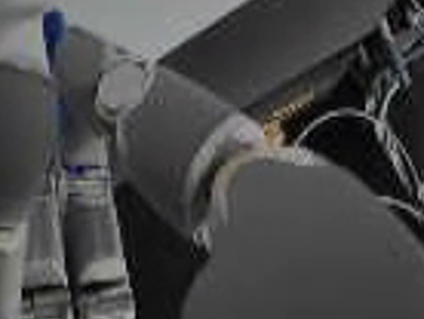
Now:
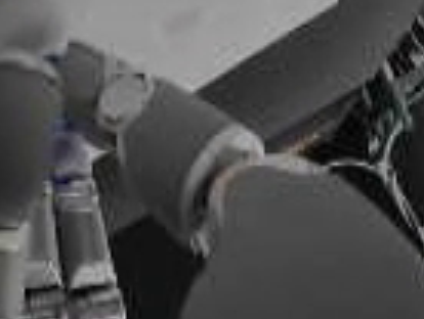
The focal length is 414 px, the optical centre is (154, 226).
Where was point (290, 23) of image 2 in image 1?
out of view
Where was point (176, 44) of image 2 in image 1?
out of view
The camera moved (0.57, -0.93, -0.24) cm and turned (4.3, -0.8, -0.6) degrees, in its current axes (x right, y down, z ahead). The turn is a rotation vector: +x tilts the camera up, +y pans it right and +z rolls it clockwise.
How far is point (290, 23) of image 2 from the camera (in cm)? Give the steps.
Same point in image 1: out of view, so can't triangulate
Depth ≈ 21.7 cm
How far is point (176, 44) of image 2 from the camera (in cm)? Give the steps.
Same point in image 1: out of view, so can't triangulate
Depth ≈ 16.9 cm
